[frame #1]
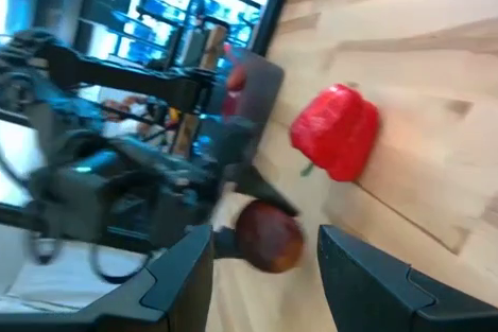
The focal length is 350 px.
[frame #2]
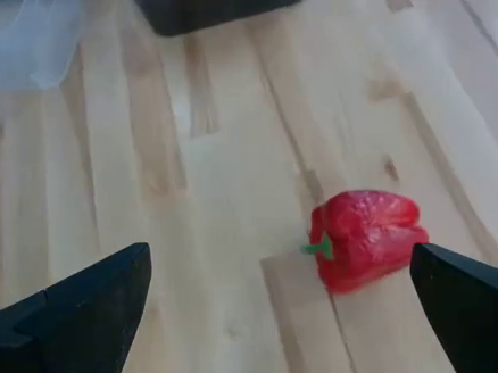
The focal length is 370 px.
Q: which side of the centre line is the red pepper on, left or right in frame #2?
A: Right.
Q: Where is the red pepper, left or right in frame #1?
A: Right.
